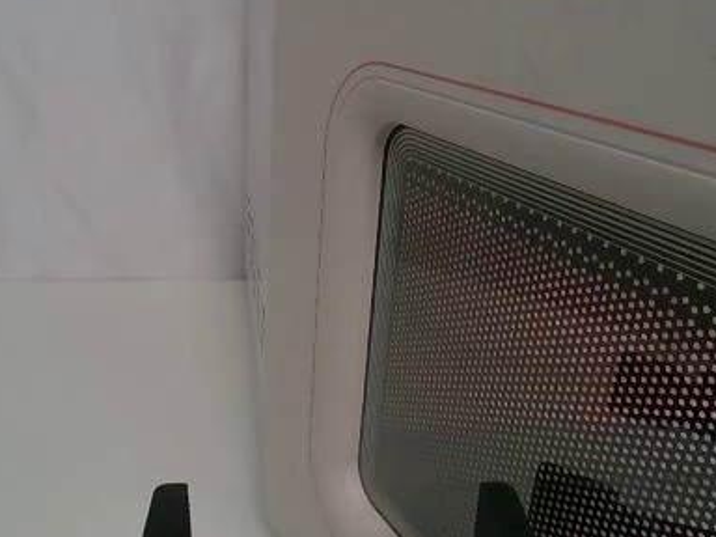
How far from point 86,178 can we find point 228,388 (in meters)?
0.207

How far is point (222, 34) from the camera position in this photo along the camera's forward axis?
50.0cm

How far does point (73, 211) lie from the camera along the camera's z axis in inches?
21.02

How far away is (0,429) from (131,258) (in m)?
0.209

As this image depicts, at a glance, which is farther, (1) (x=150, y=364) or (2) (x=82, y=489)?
(1) (x=150, y=364)

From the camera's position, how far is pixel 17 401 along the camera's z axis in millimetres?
396

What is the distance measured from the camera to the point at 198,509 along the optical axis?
32.9cm

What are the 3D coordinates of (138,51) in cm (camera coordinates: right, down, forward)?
(-15.1, -15.0, 49.5)

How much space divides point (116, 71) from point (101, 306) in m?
0.165

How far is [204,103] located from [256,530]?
31.3cm

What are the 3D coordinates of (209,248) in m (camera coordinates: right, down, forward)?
(-0.115, -0.015, 0.567)

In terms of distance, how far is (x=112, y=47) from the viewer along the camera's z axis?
1.607ft

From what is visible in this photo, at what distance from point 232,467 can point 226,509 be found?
0.030 metres

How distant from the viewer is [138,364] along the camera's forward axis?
445 mm

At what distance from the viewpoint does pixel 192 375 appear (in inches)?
17.24

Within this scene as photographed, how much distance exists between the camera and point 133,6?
481 millimetres

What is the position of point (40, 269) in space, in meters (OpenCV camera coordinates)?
(-0.243, 0.001, 0.547)

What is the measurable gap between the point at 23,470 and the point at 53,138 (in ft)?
0.847

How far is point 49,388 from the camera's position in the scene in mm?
410
